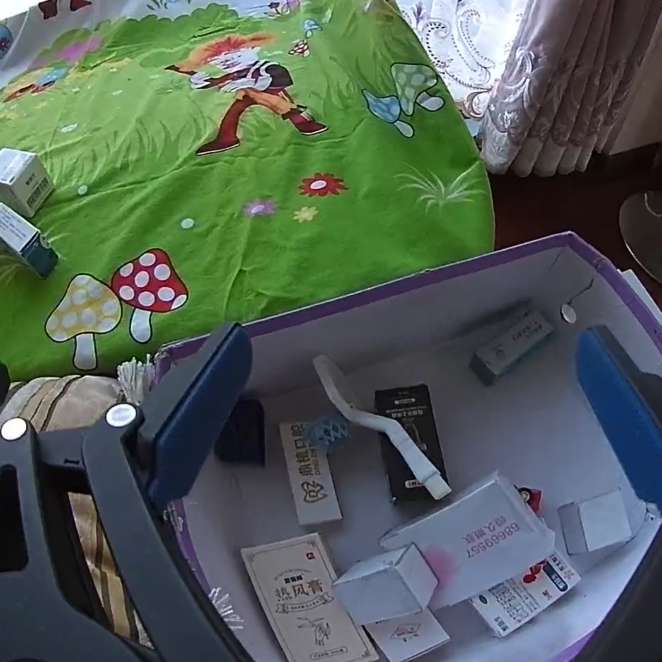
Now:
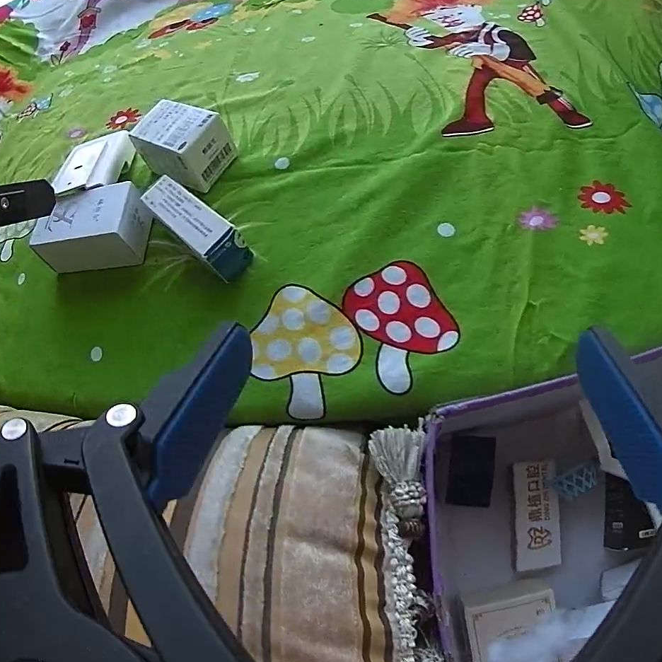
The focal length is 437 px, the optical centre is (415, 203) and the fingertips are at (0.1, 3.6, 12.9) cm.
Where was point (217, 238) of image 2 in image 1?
[27, 240]
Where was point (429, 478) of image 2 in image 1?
[156, 401]
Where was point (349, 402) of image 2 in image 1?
[111, 351]
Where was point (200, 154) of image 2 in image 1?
[24, 185]
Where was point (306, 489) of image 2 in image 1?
[71, 406]
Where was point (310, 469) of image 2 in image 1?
[77, 395]
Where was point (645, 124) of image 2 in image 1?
[369, 120]
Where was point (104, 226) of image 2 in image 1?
out of view
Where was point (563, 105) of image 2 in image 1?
[303, 118]
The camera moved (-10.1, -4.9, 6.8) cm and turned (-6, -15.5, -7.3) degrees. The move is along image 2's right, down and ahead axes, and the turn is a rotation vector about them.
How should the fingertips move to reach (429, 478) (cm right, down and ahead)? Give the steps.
Same point in image 1: (156, 401)
Lens distortion: large, but it mostly cancels out here
With the camera's turn undone = (156, 401) rotated by (6, 15.5, 7.3) degrees = (286, 307)
Shift in y = 307 - 478 = -171 px
Pixels from centre = 307 - 203 = 104 px
Depth = (focal length × move down - pixels from centre × move ahead) / shift = (437 × (-4.9) - 104 × 6.8) / (-171) = (-2141.3 - 707.2) / (-171) = -2848.5 / (-171) = 16.7 cm
Right of the camera ≈ 0.6 cm
Down from the camera ≈ 12.3 cm
From the fingertips = (right, down, depth) - fingertips = (0.6, 12.3, 16.7) - (0.1, 3.6, 12.9) = (0.5, 8.7, 3.8) cm
Would the fingertips close on that exact spot? no
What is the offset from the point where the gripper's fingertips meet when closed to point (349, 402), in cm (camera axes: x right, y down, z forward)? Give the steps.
Same point in image 1: (111, 351)
Lens distortion: too large to triangulate
Estimated depth ≈ 19.2 cm
Right of the camera ≈ -3.2 cm
Down from the camera ≈ 9.6 cm
From the fingertips = (right, down, depth) - fingertips = (-3.2, 9.6, 19.2) - (0.1, 3.6, 12.9) = (-3.3, 6.0, 6.3) cm
Would the fingertips close on that exact spot? no
